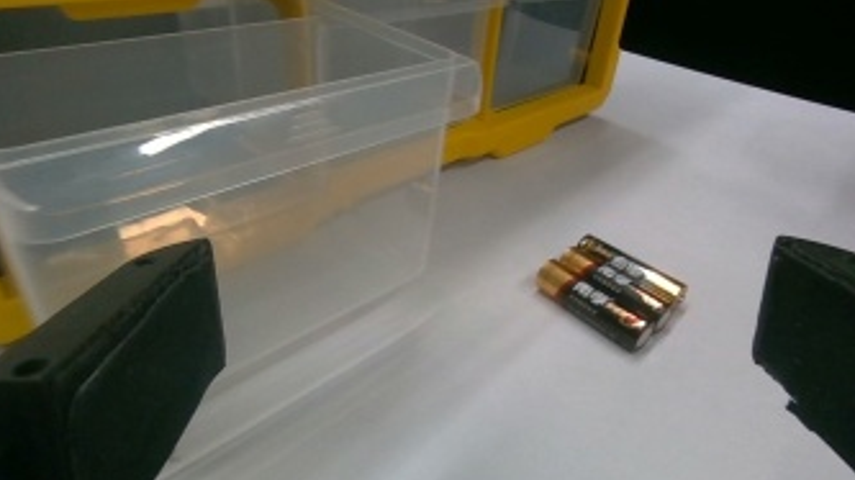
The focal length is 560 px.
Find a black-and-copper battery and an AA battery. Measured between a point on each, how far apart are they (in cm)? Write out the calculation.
Black-and-copper battery: at (581, 296), depth ≈ 22.4 cm
AA battery: at (581, 263), depth ≈ 23.9 cm
Offset across the image ≈ 1.3 cm
Depth offset = 23.9 - 22.4 = 1.5 cm
Total distance = √(offset across the image² + depth offset²) = √(1.3² + 1.5²) = 2.0 cm
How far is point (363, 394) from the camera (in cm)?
18.5
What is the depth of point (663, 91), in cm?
48.8
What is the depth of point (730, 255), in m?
0.28
